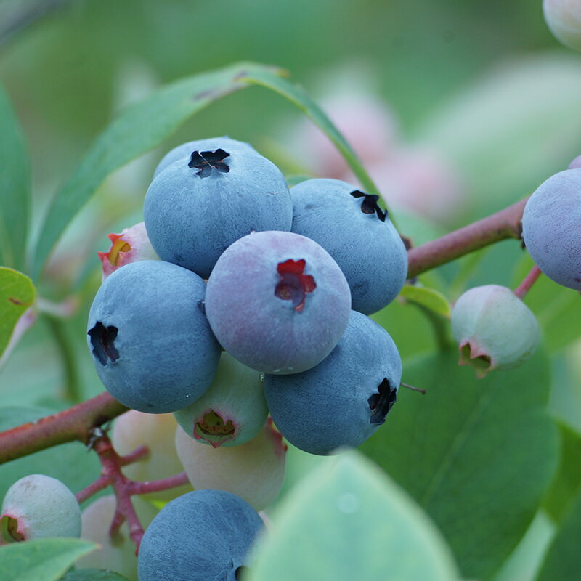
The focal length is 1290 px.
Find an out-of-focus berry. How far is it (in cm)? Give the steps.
Pixel: (237, 466)
Endpoints: (180, 459), (283, 470)
Size in pixels = sqrt((283 - 180)^2 + (470 - 459)^2) = 104 px
Physical size ≈ 1.1 cm
Distance from the camera = focal length * physical size / size in pixels = 1290 * 1.1 / 104 = 13.6 cm
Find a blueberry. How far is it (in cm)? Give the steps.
Pixel: (152, 337)
Endpoints: (139, 261), (167, 411)
Size in pixels = sqrt((167 - 139)^2 + (411 - 261)^2) = 153 px
Physical size ≈ 1.4 cm
Distance from the camera = focal length * physical size / size in pixels = 1290 * 1.4 / 153 = 11.8 cm
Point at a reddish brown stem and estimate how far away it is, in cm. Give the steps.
Pixel: (467, 239)
Endpoints: (407, 269), (523, 208)
Size in pixels = sqrt((523 - 407)^2 + (269 - 208)^2) = 131 px
Physical size ≈ 1.4 cm
Distance from the camera = focal length * physical size / size in pixels = 1290 * 1.4 / 131 = 13.8 cm
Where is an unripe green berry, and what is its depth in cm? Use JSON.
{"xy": [493, 329], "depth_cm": 13.0}
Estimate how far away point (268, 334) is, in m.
0.112
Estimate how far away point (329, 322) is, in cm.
11.4
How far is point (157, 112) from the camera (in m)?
0.163
